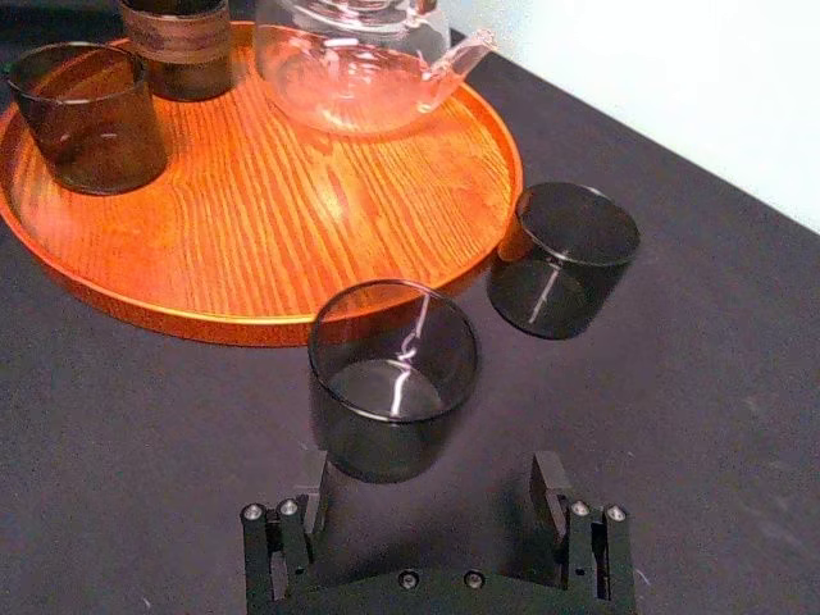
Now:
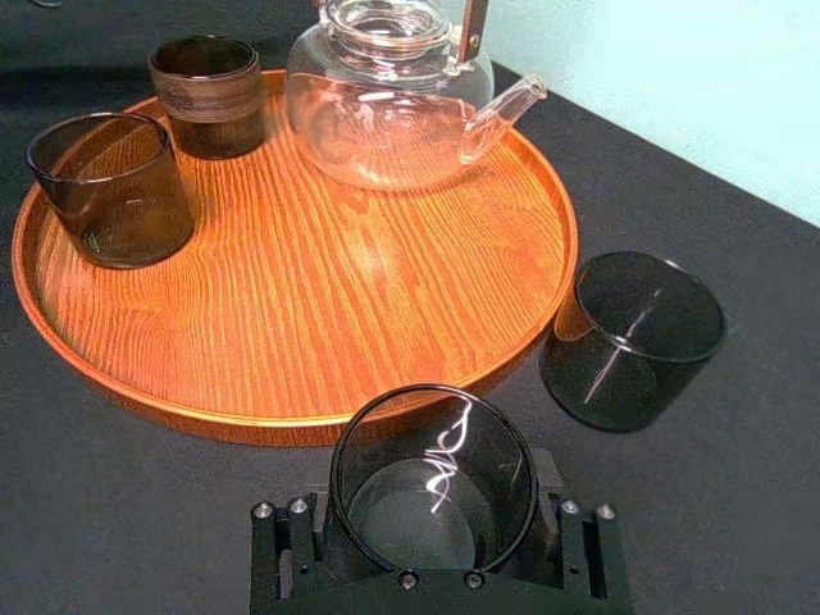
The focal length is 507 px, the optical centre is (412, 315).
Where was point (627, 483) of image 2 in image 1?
[558, 377]
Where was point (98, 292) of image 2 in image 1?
[75, 214]
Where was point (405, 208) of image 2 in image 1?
[367, 152]
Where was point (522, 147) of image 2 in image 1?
[474, 103]
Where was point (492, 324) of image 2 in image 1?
[445, 250]
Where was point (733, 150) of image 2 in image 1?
[662, 114]
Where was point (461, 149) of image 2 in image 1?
[419, 98]
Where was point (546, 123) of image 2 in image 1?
[499, 85]
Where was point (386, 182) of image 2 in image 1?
[349, 128]
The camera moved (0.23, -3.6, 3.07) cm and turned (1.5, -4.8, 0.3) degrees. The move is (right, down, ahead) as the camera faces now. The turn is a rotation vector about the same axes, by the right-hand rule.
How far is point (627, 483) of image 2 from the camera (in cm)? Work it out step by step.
Same point in image 1: (558, 377)
Lens distortion: small
Without the rotation = (558, 377) rotated by (-1.5, 4.8, -0.3) degrees = (606, 392)
Shift in y = 392 - 483 = -91 px
Pixels from centre = 392 - 315 = 77 px
Depth = (focal length * move down - pixels from centre * move ahead) / shift = (507 * (-3.6) - 77 * 3.07) / (-91) = (-1825.2 - 236.39) / (-91) = -2061.59 / (-91) = 22.7 cm
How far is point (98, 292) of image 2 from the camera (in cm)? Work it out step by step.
Same point in image 1: (75, 214)
Lens distortion: small
Without the rotation = (75, 214) rotated by (-1.5, 4.8, -0.3) degrees = (134, 234)
Shift in y = 234 - 292 = -58 px
Pixels from centre = 234 - 315 = -81 px
Depth = (focal length * move down - pixels from centre * move ahead) / shift = (507 * (-3.6) - (-81) * 3.07) / (-58) = (-1825.2 - (-248.67)) / (-58) = -1576.53 / (-58) = 27.2 cm
